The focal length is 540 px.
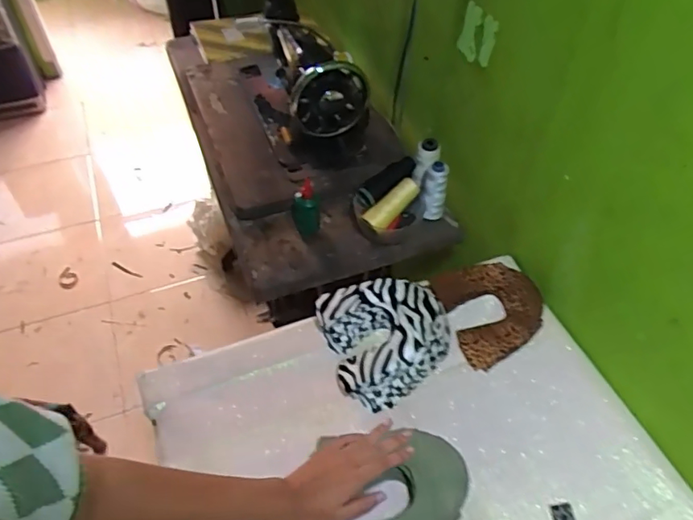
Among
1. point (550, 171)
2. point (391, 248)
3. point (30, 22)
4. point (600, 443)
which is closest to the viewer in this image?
point (600, 443)

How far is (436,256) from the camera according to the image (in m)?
0.969

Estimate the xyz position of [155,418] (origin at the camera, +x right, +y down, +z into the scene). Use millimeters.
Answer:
(-255, 213, 724)

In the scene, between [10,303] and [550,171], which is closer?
[550,171]

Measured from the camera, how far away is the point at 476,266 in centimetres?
85.8

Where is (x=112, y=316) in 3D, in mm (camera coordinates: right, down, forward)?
(-723, 175, 1671)

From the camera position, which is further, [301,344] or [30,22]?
[30,22]

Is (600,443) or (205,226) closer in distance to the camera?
(600,443)

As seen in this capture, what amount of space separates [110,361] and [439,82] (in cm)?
119.9

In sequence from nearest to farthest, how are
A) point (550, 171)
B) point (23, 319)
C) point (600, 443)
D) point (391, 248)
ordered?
1. point (600, 443)
2. point (550, 171)
3. point (391, 248)
4. point (23, 319)

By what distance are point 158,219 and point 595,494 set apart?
64.66 inches

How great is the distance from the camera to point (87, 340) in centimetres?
161.2

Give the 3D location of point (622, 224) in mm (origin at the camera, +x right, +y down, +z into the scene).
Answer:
(349, -45, 685)

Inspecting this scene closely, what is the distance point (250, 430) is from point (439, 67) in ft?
2.349

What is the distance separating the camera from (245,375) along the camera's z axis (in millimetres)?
768

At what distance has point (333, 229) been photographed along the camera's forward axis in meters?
0.957

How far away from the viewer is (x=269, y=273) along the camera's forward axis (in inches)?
35.59

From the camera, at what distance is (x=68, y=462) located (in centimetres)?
38.4

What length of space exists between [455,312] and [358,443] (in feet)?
0.919

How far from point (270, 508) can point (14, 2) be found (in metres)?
2.362

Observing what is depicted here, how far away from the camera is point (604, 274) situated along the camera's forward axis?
740mm

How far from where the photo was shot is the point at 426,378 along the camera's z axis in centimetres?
76.7

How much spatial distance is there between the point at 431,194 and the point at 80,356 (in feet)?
3.872
